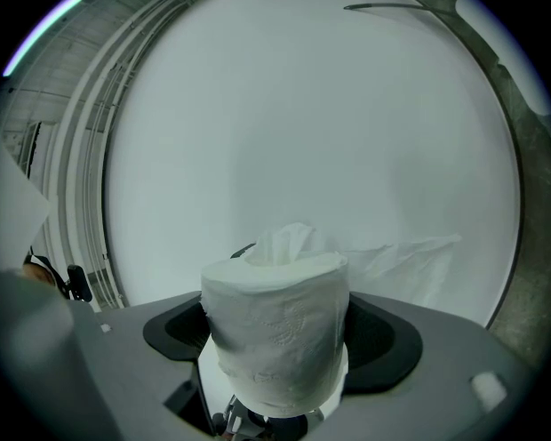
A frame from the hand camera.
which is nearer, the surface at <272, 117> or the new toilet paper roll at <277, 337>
The new toilet paper roll at <277, 337>.

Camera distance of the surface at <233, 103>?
About 204 millimeters.

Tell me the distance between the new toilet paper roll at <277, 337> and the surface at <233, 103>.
About 335 millimeters.

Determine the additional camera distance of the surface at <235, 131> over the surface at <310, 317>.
About 147 millimeters.

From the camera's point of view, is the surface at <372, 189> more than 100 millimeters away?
Yes.

